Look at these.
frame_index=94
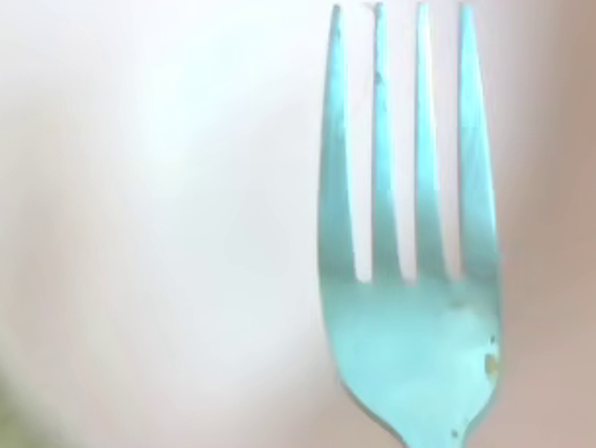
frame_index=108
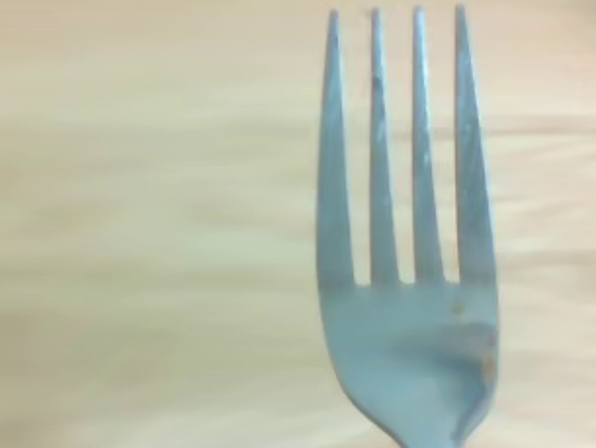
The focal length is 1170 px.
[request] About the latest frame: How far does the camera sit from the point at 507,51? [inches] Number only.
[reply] 16.4
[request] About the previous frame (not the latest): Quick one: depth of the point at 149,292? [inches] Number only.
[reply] 12.9
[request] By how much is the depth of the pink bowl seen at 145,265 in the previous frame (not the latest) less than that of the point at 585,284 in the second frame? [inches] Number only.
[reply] 2.2
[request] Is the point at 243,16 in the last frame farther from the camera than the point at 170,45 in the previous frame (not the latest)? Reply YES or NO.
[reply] YES
